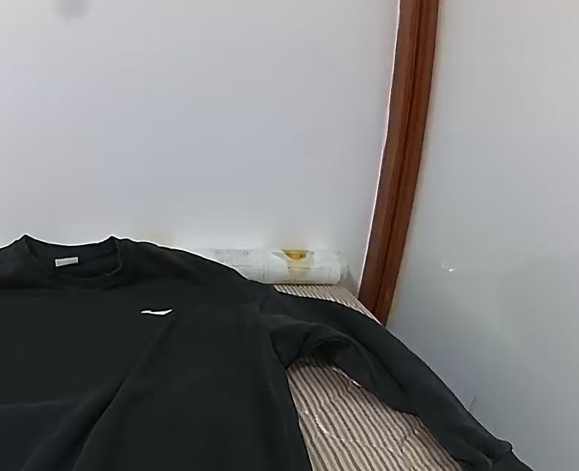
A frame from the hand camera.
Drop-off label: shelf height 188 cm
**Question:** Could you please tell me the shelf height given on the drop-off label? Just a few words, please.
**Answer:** 188 cm

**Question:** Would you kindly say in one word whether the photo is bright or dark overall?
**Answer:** Bright

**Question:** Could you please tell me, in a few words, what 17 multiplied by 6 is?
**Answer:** It is 102.

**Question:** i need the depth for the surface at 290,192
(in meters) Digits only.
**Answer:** 0.817

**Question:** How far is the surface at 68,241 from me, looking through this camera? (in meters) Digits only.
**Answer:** 0.711

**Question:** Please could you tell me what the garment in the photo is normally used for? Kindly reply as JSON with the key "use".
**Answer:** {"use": "worn on the upper body"}

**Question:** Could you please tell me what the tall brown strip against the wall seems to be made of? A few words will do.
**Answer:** It looks like wood.

